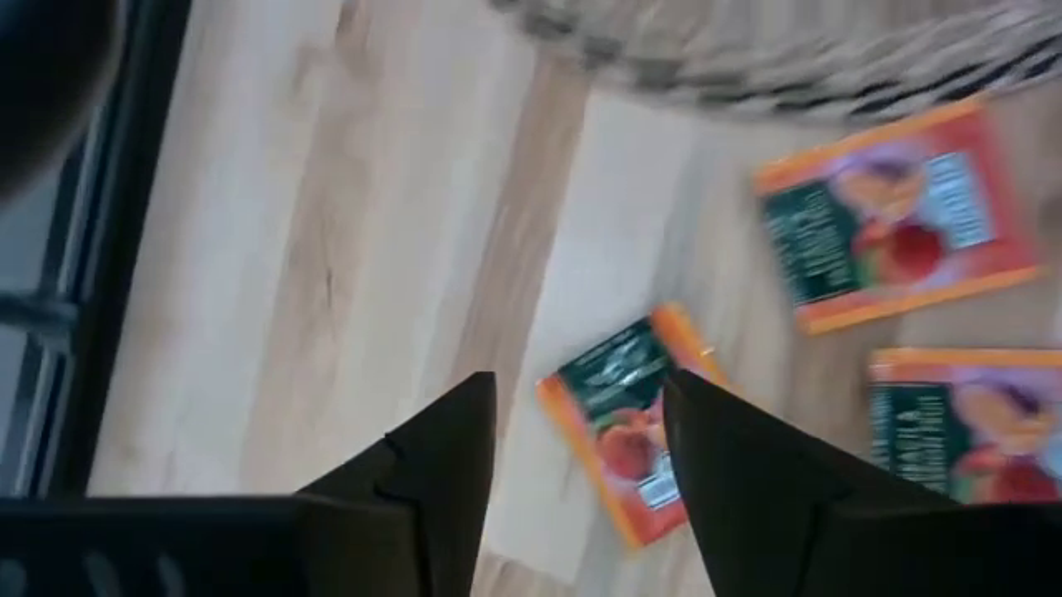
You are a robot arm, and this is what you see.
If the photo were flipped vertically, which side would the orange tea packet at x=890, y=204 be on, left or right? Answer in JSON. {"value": "right"}
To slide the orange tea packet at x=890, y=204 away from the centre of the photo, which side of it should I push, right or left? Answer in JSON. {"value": "left"}
